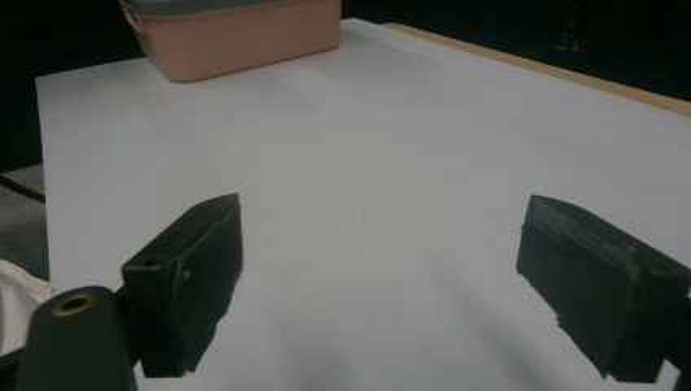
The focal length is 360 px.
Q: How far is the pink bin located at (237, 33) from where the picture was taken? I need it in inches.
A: about 16.2 inches
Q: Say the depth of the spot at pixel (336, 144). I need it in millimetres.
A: about 305 millimetres
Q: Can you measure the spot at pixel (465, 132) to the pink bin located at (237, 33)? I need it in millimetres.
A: about 286 millimetres
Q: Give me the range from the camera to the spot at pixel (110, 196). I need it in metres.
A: about 0.256 metres
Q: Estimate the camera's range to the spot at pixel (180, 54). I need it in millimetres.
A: about 395 millimetres
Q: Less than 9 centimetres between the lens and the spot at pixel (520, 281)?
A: no
